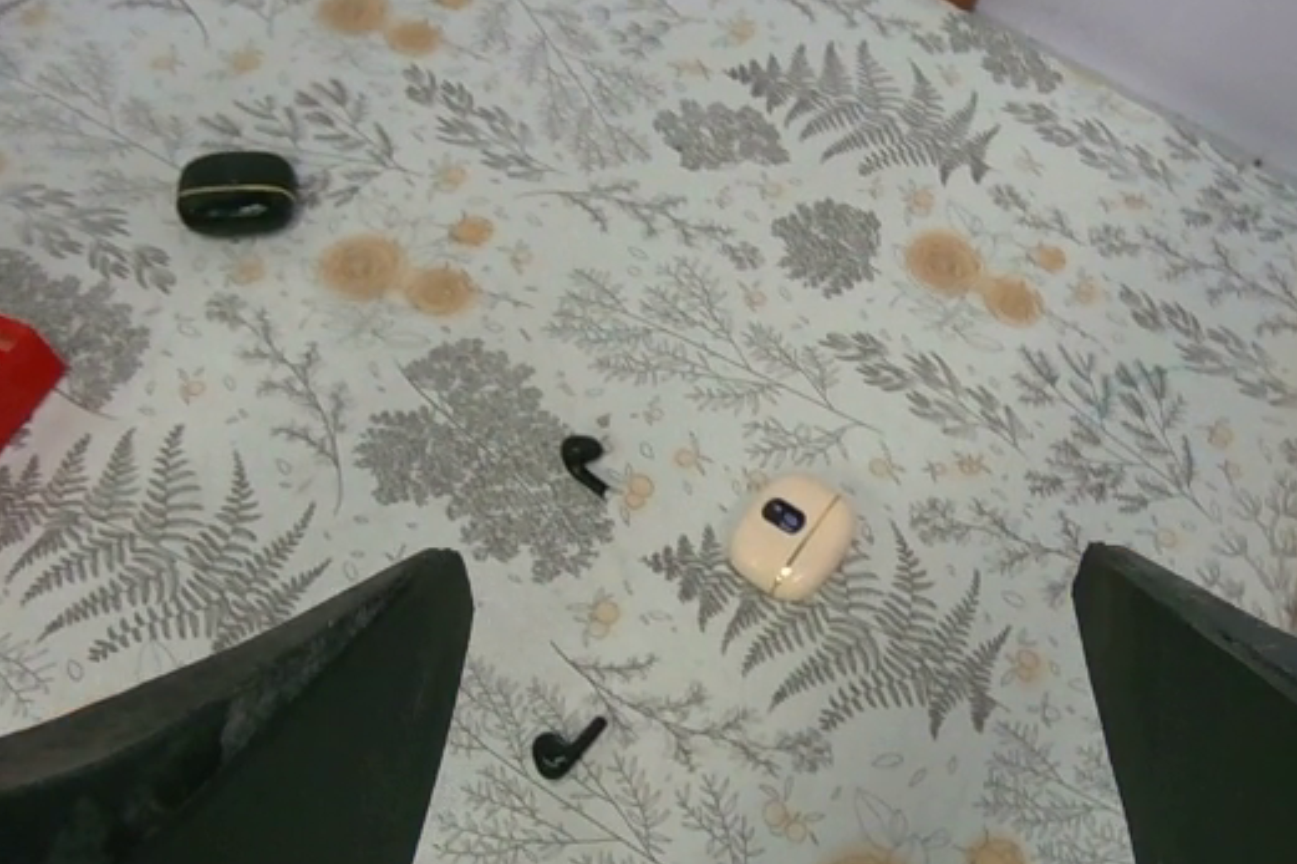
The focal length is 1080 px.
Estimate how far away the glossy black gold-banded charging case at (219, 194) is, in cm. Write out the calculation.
Actual size ≈ 5.3 cm
Endpoints: (177, 194), (297, 194)
Size in pixels = 297 - 177 = 120 px
Depth = focal length · actual size / size in pixels = 1080 · 5.3 / 120 = 47.7 cm
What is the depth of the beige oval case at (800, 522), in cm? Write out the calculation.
Actual size ≈ 5.2 cm
Endpoints: (758, 587), (825, 485)
Size in pixels = √((825 - 758)² + (587 - 485)²) = 122 px
Depth = focal length · actual size / size in pixels = 1080 · 5.2 / 122 = 46.0 cm
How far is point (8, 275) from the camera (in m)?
0.493
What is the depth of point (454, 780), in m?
0.407
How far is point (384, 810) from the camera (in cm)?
11.9
